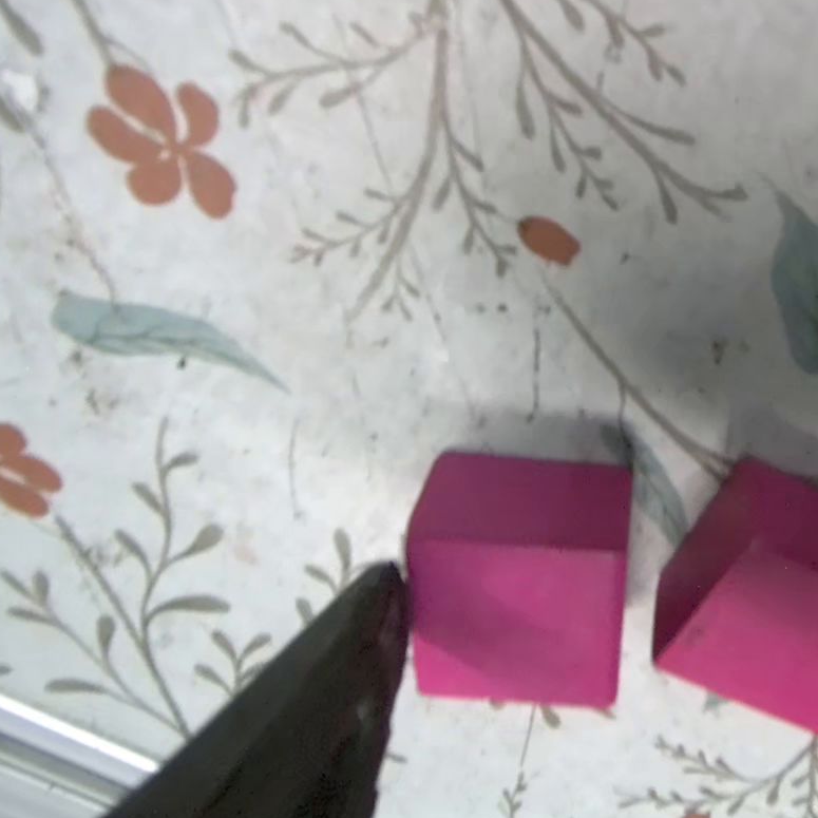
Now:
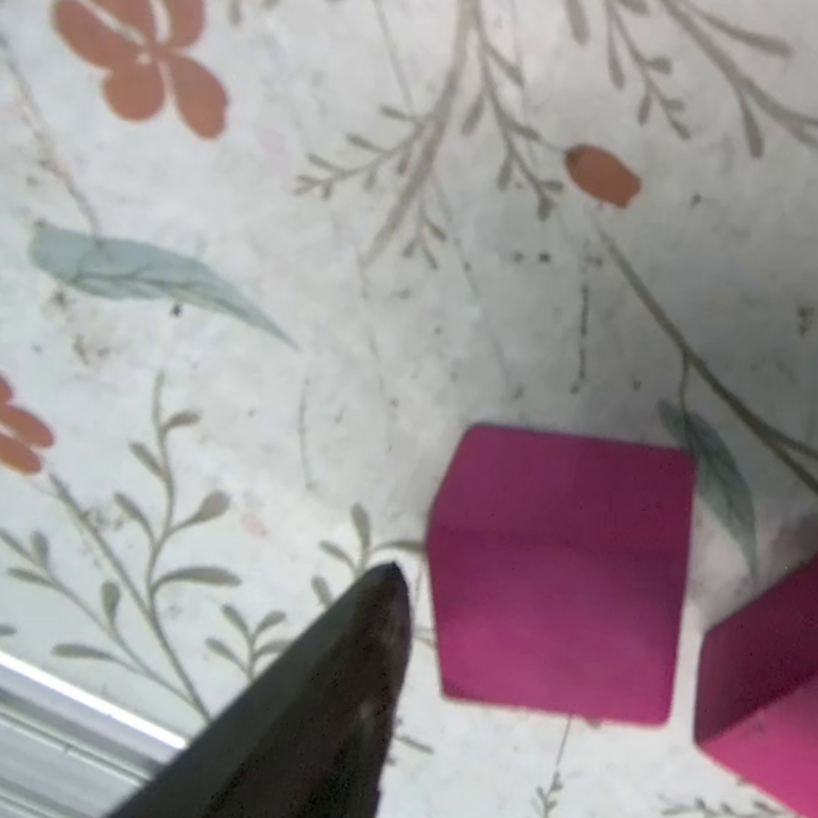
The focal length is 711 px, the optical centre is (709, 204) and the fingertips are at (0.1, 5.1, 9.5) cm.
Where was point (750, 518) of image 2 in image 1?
[683, 524]
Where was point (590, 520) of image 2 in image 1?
[544, 530]
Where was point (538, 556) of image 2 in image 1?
[501, 565]
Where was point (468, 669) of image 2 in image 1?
[440, 671]
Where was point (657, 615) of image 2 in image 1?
[604, 609]
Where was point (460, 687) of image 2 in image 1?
[433, 688]
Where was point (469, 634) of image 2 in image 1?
[440, 639]
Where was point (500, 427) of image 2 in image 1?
[466, 454]
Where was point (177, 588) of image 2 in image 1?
[170, 617]
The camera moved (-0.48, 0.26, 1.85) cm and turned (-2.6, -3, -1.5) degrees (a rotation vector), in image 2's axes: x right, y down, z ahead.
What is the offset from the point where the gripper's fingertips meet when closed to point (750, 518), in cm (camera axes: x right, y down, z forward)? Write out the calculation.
Match in image 1: (683, 524)
Lens distortion: small
Without the rotation = (683, 524) rotated by (2.6, 3, 1.5) degrees = (713, 485)
Shift in x = 713 - 750 = -37 px
Pixels from centre = 713 - 709 = 4 px
Depth = (focal length · move right - pixels from centre · move ahead) / shift = (711 · (-0.48) - 4 · 1.85) / (-37) = (-341.28 - 7.4) / (-37) = -348.68 / (-37) = 9.4 cm
Right of the camera ≈ 0.6 cm
Down from the camera ≈ 3.9 cm
Offset = (right, down, depth) - fingertips = (0.6, 3.9, 9.4) - (0.1, 5.1, 9.5) = (0.5, -1.2, -0.1) cm
Would closing now pinch that exact spot? maybe
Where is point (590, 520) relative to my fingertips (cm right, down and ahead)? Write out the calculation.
Match in image 1: (544, 530)
Lens distortion: small, but non-square pixels can throw off triangulation
Depth ≈ 8.0 cm
Right of the camera ≈ -1.3 cm
Down from the camera ≈ 3.3 cm
Offset = (right, down, depth) - fingertips = (-1.3, 3.3, 8.0) - (0.1, 5.1, 9.5) = (-1.4, -1.8, -1.5) cm
Would closing now pinch that exact spot? no
